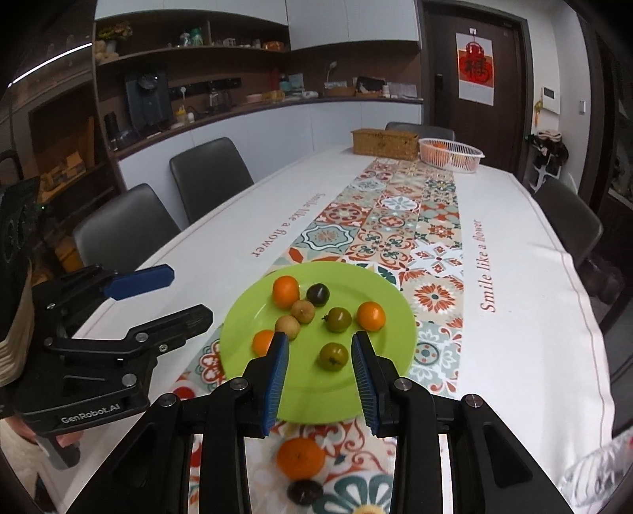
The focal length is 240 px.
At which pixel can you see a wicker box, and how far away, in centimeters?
(385, 143), 80.9 centimeters

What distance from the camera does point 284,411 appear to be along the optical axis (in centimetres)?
19.0

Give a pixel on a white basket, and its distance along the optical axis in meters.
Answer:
[451,155], 0.685 meters

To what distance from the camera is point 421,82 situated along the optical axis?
137.5 centimetres

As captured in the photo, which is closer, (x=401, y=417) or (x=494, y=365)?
(x=401, y=417)

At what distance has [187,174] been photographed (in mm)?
865

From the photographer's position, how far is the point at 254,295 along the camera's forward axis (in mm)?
307

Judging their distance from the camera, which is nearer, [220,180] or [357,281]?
[357,281]

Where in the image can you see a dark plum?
(304, 491)

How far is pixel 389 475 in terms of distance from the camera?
0.486 ft

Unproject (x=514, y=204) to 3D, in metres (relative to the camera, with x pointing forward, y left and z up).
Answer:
(0.515, -0.558, 0.195)

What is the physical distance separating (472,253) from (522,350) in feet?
0.65

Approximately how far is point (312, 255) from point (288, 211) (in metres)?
0.18

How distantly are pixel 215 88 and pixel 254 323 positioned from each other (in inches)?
69.23

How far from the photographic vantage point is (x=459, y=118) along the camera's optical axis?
155.8 centimetres

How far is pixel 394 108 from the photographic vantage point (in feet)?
4.69

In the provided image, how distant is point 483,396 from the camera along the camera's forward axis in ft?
0.61

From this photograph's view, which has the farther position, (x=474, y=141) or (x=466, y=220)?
(x=474, y=141)

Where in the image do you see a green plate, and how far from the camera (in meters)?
(317, 399), 0.202 meters

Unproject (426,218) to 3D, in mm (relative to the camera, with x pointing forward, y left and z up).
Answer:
(461, -219, 111)

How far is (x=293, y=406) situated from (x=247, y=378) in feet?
0.47
